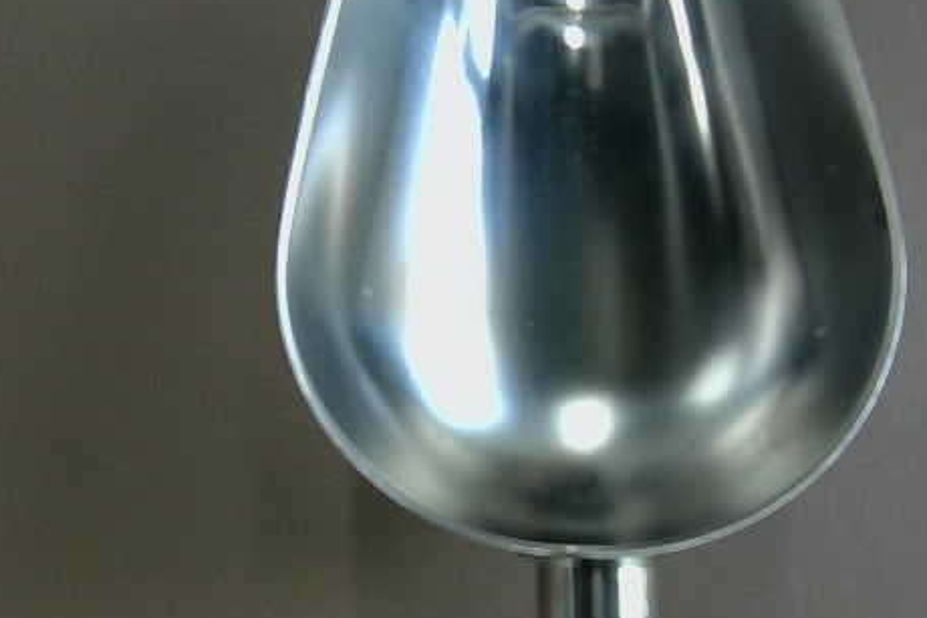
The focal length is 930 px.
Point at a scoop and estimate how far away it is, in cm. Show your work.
Location: (591, 262)
Opposite edges: (331, 438), (851, 438)
Apparent size = 851 - 331 = 520 px
Actual size ≈ 7.6 cm
Depth = focal length · actual size / apparent size = 930 · 7.6 / 520 = 13.6 cm
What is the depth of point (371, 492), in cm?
19.7
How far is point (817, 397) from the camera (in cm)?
14.1
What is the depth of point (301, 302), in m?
0.137
